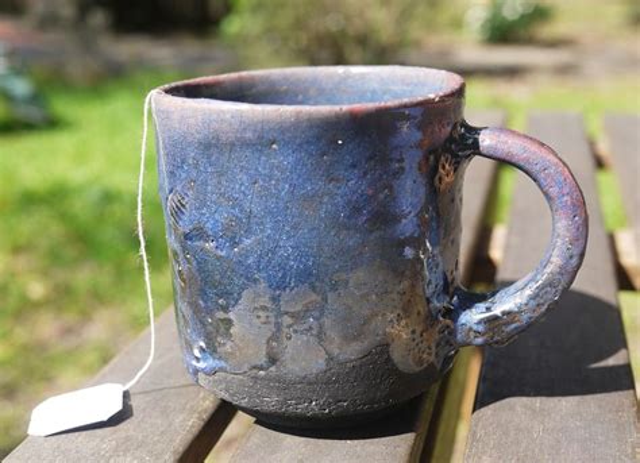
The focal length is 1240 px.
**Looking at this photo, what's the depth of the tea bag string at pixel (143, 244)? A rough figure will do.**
It's 37 centimetres away.

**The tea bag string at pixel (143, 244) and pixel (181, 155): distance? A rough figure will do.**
Around 5 centimetres.

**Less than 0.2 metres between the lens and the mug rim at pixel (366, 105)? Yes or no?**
No

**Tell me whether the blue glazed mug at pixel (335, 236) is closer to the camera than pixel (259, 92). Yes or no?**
Yes

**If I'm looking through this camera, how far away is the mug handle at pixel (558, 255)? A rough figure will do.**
It's about 35 centimetres away.

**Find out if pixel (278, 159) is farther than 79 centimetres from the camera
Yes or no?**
No

